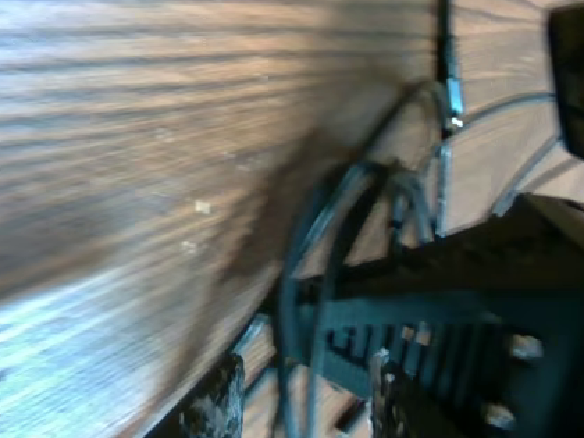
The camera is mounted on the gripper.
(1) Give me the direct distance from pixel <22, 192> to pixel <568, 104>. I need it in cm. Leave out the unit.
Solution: 13.2
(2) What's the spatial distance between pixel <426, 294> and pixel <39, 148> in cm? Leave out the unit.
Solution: 8.8
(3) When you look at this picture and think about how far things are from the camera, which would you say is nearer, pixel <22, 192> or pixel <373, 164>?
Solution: pixel <22, 192>
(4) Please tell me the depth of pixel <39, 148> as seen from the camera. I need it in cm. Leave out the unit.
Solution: 8.2
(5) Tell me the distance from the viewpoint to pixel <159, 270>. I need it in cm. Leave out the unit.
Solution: 11.3
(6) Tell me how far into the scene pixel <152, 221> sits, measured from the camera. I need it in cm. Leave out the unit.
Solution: 10.6
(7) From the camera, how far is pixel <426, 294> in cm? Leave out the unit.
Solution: 10.9
